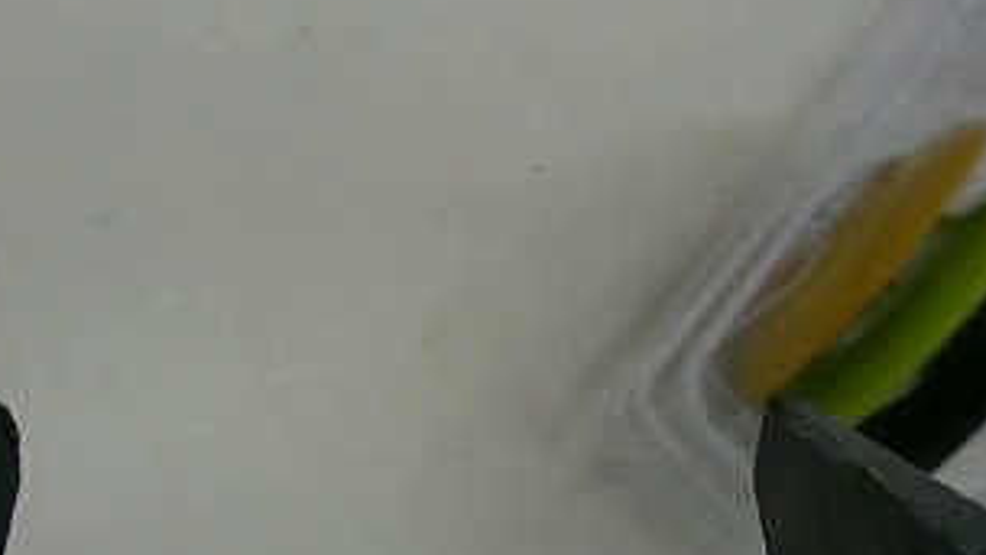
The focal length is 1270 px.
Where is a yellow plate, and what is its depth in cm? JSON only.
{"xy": [857, 258], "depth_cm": 46.3}
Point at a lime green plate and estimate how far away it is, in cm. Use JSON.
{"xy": [974, 245], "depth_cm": 45.5}
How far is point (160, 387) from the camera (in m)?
0.458
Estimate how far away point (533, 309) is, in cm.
53.2
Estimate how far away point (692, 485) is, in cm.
54.5
